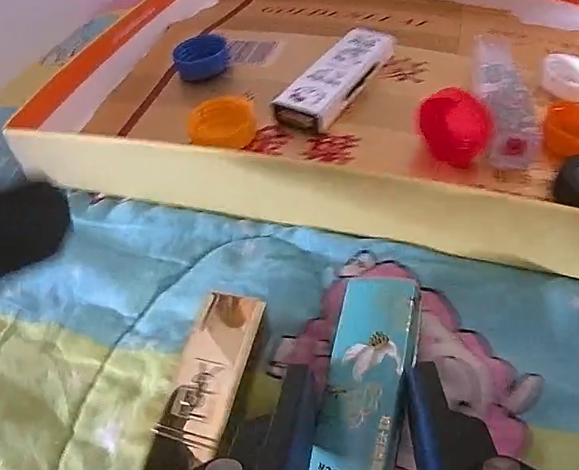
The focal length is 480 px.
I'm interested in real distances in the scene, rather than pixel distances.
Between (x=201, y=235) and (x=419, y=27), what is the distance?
0.192 meters

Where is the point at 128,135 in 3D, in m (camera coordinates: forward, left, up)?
(0.225, 0.080, 0.049)

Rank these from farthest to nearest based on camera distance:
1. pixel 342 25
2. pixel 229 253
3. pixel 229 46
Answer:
pixel 342 25, pixel 229 46, pixel 229 253

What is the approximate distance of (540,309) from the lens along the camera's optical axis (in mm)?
142

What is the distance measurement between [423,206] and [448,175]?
47 millimetres

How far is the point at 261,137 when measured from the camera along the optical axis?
0.211 m

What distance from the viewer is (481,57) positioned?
20.9 centimetres

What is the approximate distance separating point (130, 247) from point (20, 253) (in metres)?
0.096

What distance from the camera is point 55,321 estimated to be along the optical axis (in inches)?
6.31

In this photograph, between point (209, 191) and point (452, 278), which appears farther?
point (209, 191)

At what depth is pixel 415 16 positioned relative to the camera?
0.283 metres

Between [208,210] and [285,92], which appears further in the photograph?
[285,92]

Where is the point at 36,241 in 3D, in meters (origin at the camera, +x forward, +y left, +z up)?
(0.088, 0.051, -0.001)

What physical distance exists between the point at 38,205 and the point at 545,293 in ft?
0.493

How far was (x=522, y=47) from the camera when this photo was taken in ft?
0.825

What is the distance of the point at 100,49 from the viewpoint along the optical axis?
0.241 m

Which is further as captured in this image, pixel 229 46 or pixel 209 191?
pixel 229 46

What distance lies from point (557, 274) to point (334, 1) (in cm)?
24.3

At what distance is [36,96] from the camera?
8.06 inches

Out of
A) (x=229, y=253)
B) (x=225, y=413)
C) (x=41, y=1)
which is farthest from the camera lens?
(x=41, y=1)

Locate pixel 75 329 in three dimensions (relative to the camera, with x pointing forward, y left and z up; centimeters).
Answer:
(15.8, 7.7, -3.2)

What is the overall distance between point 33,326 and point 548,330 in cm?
18.0

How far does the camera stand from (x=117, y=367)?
0.484 ft
